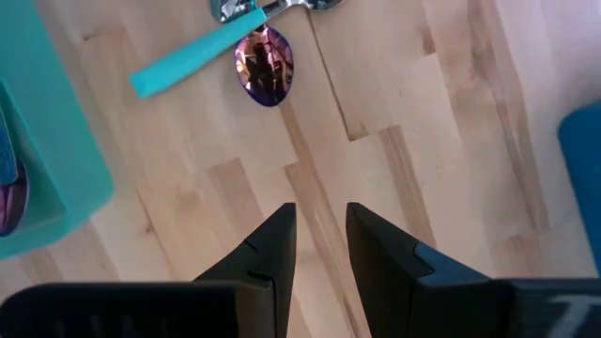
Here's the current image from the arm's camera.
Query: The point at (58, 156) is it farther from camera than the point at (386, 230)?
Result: yes
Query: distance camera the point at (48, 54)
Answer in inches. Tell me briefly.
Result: Around 9.0 inches.
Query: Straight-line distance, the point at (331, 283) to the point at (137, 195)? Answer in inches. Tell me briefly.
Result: 7.0 inches
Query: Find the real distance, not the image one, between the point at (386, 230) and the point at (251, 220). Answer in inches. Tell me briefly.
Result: Around 7.3 inches, point to point.
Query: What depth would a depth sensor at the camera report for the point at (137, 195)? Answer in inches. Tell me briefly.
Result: It's 9.8 inches away.
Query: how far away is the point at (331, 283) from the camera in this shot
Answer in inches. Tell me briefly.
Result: The camera is 10.5 inches from the point at (331, 283).
